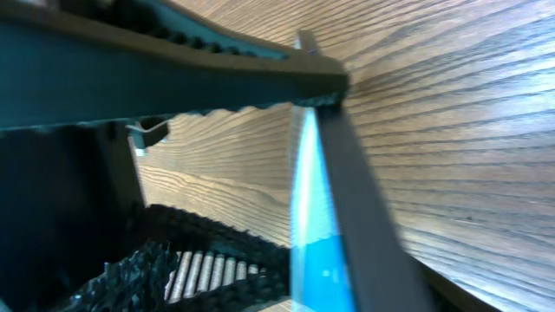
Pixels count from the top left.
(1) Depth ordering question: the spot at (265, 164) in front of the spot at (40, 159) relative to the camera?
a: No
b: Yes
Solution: a
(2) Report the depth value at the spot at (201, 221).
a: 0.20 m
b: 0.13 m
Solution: b
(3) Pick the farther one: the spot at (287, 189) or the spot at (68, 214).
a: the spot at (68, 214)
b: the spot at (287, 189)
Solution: b
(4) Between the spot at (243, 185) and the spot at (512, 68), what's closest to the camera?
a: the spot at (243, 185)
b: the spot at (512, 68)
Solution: b
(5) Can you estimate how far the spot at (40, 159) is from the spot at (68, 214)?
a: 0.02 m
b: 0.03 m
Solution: a
